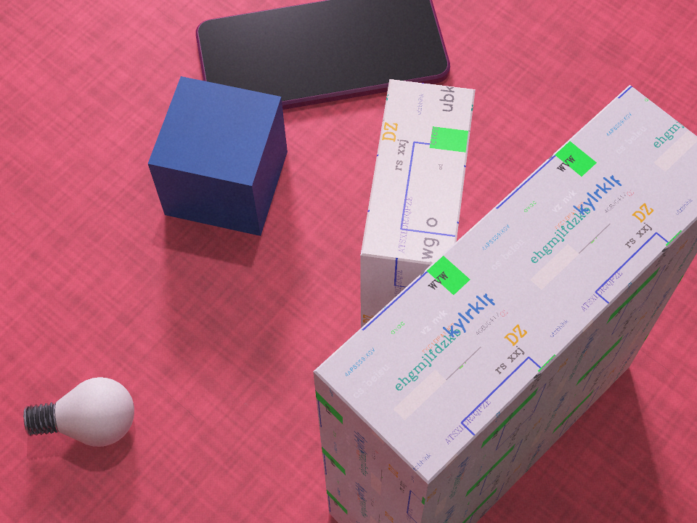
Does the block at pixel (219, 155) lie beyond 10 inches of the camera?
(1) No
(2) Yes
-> 2
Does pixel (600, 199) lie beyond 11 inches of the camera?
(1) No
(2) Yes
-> 2
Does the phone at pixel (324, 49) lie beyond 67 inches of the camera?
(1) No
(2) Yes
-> 1
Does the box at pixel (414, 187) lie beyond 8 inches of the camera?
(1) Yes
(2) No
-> 1
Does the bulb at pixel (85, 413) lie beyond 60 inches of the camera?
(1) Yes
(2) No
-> 2
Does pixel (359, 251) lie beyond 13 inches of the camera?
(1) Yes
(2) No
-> 1
